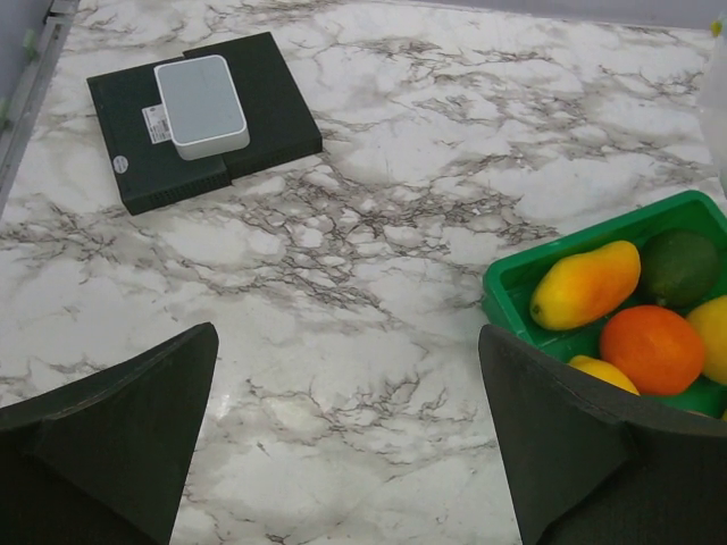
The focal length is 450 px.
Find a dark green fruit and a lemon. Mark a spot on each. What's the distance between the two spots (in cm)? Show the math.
Dark green fruit: pixel (679, 260), depth ≈ 38.8 cm
Lemon: pixel (708, 318), depth ≈ 37.5 cm
Offset across the image ≈ 5.2 cm
Depth offset = 38.8 - 37.5 = 1.3 cm
Distance = √(offset across the image² + depth offset²) = √(5.2² + 1.3²) = 5.4 cm
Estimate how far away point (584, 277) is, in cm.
37.5
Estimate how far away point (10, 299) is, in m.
0.386
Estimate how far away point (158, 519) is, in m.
0.107
